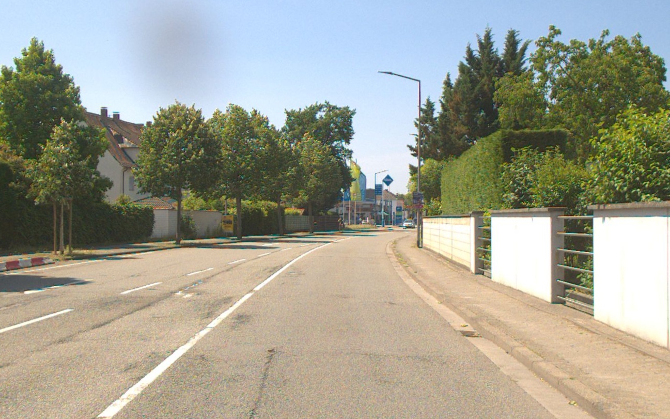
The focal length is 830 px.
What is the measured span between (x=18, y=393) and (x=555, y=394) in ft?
15.5

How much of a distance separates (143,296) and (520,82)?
42.9 m

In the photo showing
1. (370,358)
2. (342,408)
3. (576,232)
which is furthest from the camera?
(576,232)

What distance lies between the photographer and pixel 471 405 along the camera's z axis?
6980 mm

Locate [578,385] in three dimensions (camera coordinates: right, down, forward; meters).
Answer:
(2.18, 1.50, 7.46)

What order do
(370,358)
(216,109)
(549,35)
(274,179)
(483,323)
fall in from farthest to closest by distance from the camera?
1. (274,179)
2. (216,109)
3. (549,35)
4. (483,323)
5. (370,358)

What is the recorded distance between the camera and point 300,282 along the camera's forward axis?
20.0 meters

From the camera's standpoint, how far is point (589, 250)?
14.4m

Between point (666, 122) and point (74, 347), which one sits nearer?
point (74, 347)

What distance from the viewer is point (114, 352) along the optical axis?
31.0 feet

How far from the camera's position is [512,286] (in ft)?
58.0

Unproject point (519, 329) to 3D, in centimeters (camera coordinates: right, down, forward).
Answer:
(248, 154, 1123)

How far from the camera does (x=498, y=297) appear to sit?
1544 cm

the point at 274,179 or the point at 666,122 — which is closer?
the point at 666,122

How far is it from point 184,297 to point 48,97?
1054 inches

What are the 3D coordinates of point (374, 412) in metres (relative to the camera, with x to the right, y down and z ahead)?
(0.32, 1.57, 6.75)

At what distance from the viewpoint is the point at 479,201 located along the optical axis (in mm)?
26877

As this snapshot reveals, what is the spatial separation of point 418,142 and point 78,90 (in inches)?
1142

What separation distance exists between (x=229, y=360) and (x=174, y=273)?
14922mm

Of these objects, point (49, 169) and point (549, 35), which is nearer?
point (49, 169)

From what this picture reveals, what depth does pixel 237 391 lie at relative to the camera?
752cm

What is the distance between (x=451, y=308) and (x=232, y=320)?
13.8 feet

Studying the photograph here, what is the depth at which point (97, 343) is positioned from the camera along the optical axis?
33.4 ft
